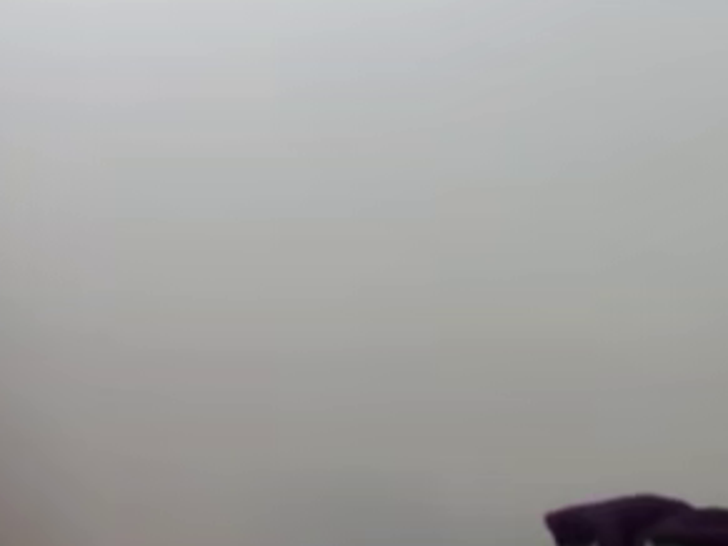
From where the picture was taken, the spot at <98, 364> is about 64.3cm away.
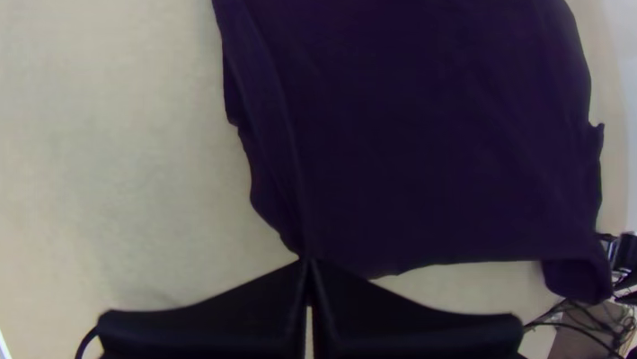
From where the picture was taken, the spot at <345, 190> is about 25.9cm away.
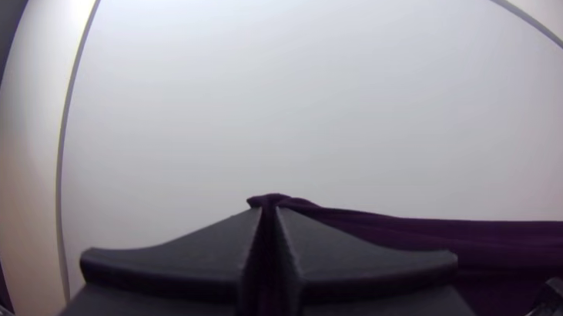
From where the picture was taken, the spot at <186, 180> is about 48.9cm away.
